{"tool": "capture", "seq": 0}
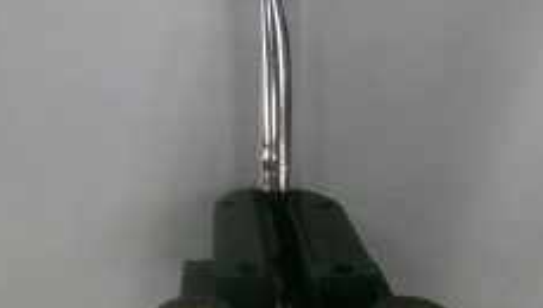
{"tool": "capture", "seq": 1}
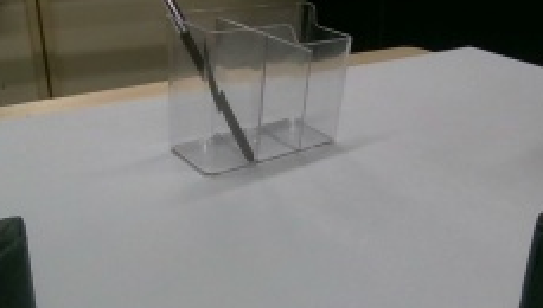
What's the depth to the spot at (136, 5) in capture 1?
Maybe 157.3 centimetres.
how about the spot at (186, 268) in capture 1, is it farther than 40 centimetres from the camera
No
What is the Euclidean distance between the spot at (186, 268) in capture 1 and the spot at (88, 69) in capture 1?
I'd say 142.1 centimetres.
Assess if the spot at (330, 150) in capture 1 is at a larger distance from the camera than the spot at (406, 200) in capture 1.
Yes
